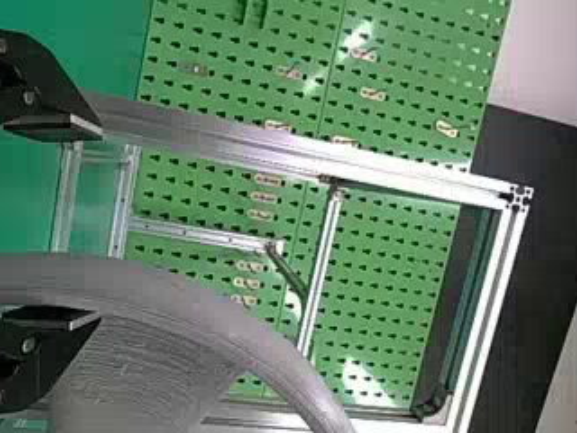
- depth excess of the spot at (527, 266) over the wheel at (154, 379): 1251 millimeters
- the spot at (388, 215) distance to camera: 1187 millimeters
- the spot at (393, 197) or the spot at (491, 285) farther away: The spot at (393, 197)
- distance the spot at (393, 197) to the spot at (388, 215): 56 millimeters
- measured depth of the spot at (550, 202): 1410 millimeters
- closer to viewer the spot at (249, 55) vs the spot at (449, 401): The spot at (449, 401)
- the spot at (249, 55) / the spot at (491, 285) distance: 927 millimeters
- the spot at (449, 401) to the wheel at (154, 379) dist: 238 millimeters
